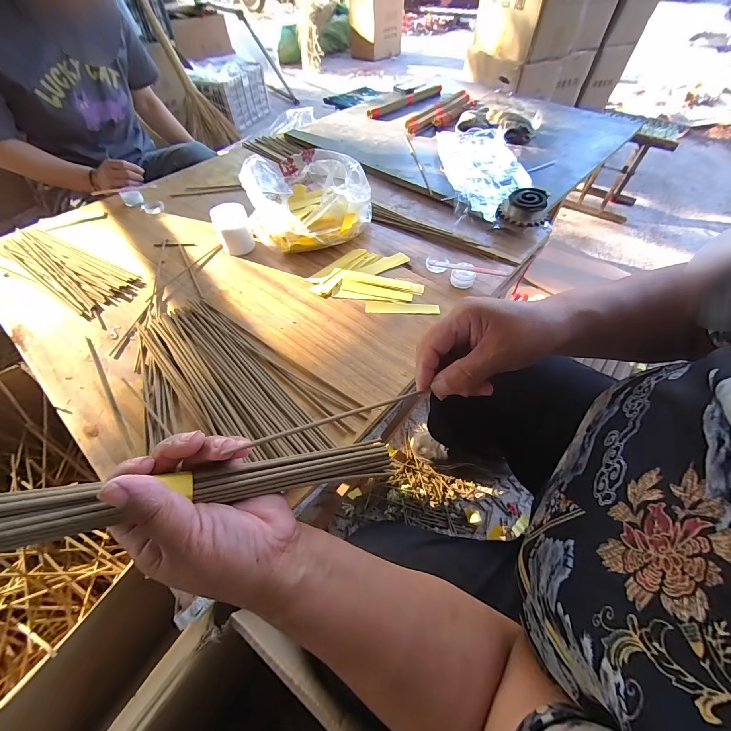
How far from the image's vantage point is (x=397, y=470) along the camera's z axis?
0.75 meters

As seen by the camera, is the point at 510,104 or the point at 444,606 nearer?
the point at 444,606

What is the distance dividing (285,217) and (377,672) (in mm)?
580

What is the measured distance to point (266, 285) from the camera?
50.8 cm

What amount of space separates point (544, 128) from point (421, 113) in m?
0.32

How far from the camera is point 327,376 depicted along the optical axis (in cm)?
40.5

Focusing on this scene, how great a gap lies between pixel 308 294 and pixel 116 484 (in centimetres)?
38.2

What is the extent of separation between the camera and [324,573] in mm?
201

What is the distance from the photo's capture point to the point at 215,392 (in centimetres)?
38.6

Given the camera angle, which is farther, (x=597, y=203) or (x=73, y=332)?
(x=597, y=203)

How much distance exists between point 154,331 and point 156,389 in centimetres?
9.3

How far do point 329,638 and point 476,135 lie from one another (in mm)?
935

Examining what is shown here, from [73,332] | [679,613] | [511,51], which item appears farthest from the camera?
[511,51]

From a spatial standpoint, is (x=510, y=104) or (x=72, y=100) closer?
(x=72, y=100)

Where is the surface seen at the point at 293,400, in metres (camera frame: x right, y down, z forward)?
(-0.088, 0.043, 0.383)

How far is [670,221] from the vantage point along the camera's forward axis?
1.34 m

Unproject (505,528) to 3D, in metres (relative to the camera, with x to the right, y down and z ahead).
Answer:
(0.302, 0.352, 0.676)

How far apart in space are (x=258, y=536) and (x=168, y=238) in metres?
0.60

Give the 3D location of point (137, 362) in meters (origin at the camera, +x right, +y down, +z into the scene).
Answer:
(-0.303, -0.003, 0.415)

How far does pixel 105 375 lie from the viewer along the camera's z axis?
0.41m

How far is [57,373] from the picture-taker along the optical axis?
1.332 feet

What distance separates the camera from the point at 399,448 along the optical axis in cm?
79.6

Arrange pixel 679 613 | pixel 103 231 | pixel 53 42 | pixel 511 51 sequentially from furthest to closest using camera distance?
pixel 511 51 > pixel 53 42 > pixel 103 231 > pixel 679 613
